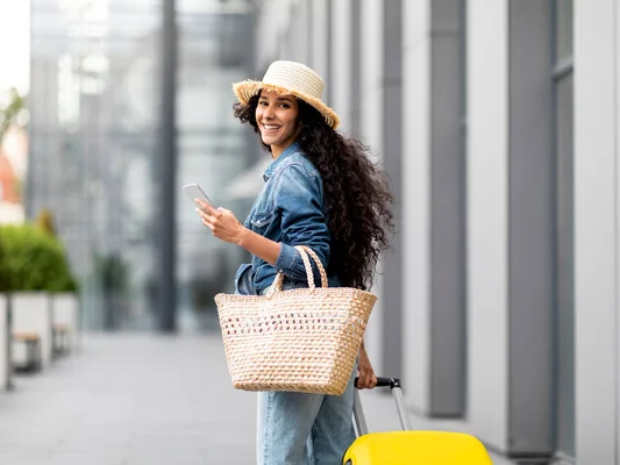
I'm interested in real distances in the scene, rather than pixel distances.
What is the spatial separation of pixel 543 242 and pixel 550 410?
3.76 ft

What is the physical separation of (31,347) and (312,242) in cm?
1394

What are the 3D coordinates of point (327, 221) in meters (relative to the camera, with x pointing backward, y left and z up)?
(-3.86, -0.05, 0.03)

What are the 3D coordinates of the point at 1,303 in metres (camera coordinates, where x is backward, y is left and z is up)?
(-13.28, 3.32, -0.77)

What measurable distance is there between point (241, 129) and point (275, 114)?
93.6 ft

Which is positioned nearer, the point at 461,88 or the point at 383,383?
the point at 383,383

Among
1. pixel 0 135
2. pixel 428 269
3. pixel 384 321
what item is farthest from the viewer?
pixel 0 135

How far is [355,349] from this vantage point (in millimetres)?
3536

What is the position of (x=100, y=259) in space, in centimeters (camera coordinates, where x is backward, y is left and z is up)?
(-3169, 538, -70)

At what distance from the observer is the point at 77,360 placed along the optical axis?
797 inches

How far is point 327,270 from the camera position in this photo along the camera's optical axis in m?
3.91

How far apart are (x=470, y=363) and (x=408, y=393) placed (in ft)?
8.76

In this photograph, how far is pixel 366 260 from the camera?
3.97 meters

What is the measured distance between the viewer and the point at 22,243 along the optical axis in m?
20.7

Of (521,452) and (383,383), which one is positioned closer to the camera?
(383,383)

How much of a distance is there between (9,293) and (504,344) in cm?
696

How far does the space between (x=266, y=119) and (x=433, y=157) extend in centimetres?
741

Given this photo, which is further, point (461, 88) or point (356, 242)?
point (461, 88)

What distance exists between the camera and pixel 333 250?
391 cm

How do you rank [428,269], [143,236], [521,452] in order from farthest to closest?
[143,236] > [428,269] > [521,452]

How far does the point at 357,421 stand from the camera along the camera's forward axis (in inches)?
155

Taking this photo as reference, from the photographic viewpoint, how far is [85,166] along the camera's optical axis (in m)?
31.8

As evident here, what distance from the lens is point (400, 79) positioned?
45.3ft
